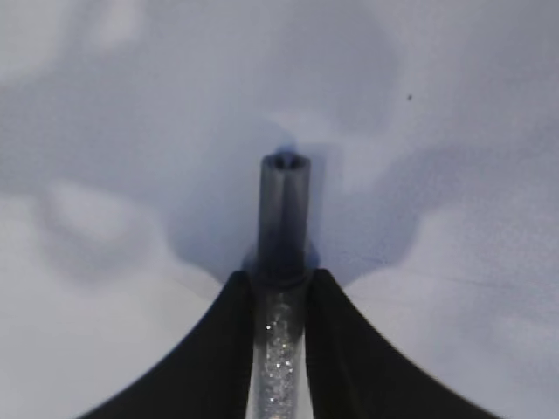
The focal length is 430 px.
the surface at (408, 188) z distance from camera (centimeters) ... 10.8
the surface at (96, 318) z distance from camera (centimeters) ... 13.2
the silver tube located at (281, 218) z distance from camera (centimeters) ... 10.3
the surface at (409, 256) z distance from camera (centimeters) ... 11.7
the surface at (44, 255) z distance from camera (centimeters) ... 12.1
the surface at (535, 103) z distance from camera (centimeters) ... 9.7
